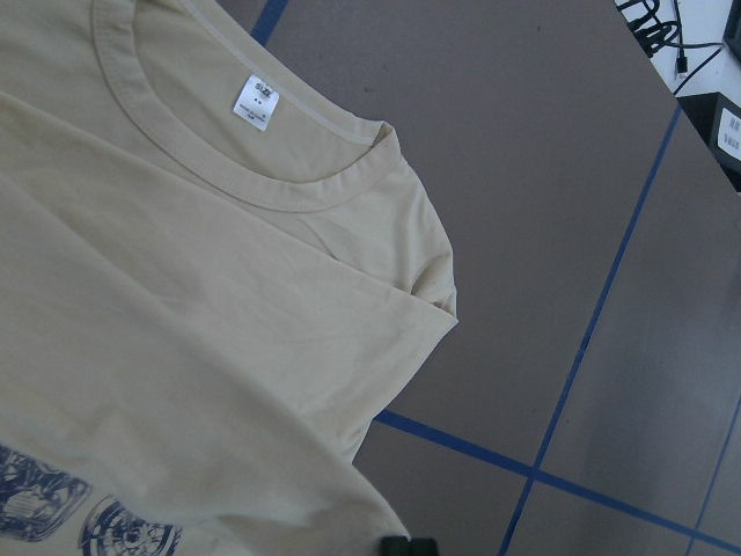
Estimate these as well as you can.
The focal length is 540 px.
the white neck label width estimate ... 2.1 cm
